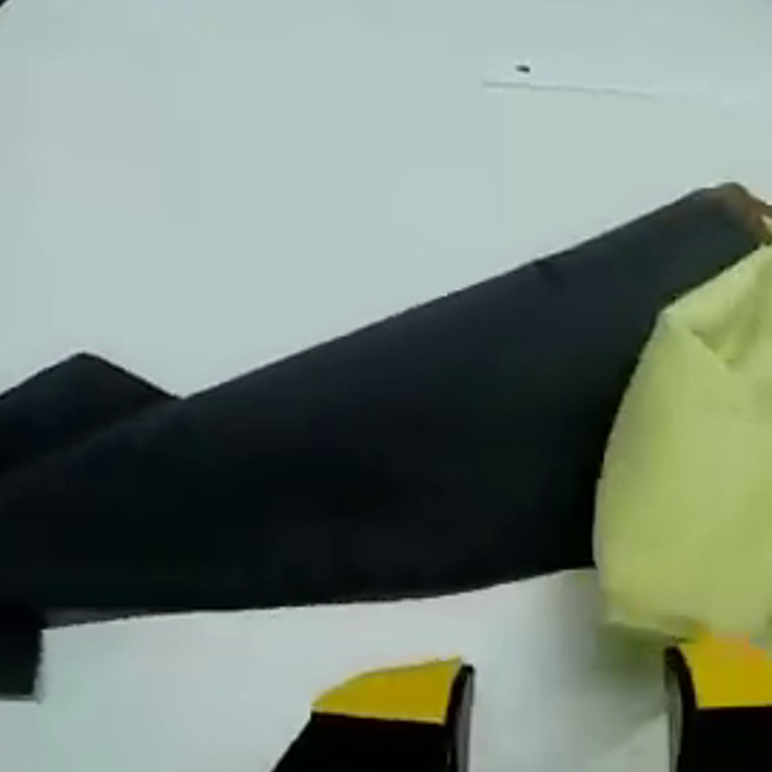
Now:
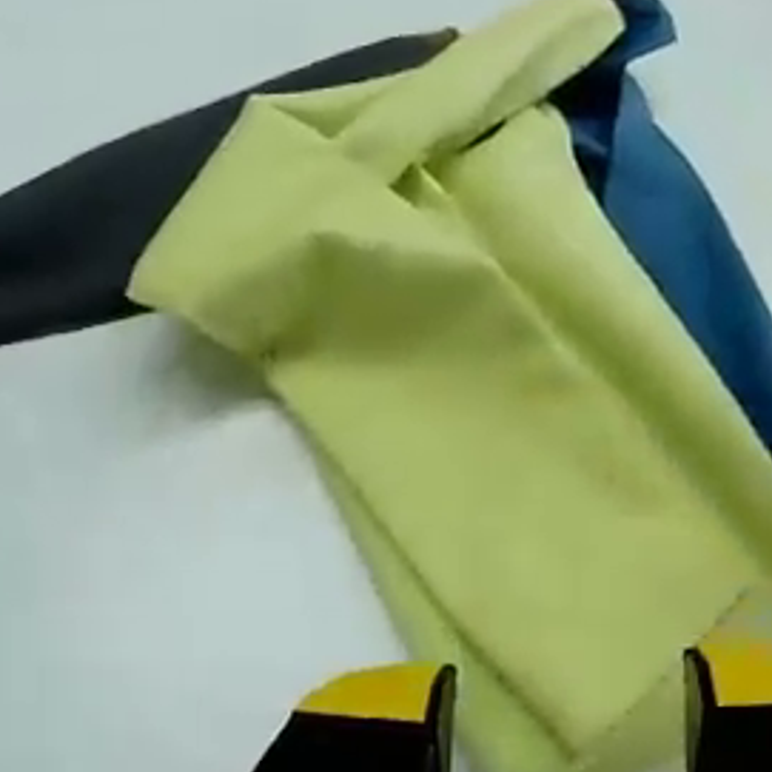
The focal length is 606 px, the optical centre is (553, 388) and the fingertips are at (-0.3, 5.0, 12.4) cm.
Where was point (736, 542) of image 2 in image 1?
out of view
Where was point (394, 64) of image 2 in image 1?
[728, 252]
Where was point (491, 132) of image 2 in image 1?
out of view
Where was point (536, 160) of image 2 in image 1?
out of view
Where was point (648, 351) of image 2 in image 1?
out of view
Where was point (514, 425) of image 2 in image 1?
out of view
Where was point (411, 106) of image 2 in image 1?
out of view
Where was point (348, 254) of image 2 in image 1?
out of view
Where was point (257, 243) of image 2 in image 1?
[746, 557]
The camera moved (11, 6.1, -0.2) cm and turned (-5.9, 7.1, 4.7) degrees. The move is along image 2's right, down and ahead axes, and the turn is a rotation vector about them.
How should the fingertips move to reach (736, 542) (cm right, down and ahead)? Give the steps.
Match in image 1: out of view, so can't triangulate
Depth ≈ 17.7 cm
Right of the camera ≈ 5.7 cm
Down from the camera ≈ 4.8 cm
Offset = (right, down, depth) - fingertips = (5.7, 4.8, 17.7) - (-0.3, 5.0, 12.4) = (6.0, -0.2, 5.3) cm
Would the fingertips close on that exact spot? no
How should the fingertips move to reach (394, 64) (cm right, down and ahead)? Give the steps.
Match in image 1: (728, 252)
Lens distortion: too large to triangulate
Depth ≈ 26.5 cm
Right of the camera ≈ -7.9 cm
Down from the camera ≈ -16.2 cm
Offset = (right, down, depth) - fingertips = (-7.9, -16.2, 26.5) - (-0.3, 5.0, 12.4) = (-7.6, -21.2, 14.1) cm
Would the fingertips close on that exact spot? no
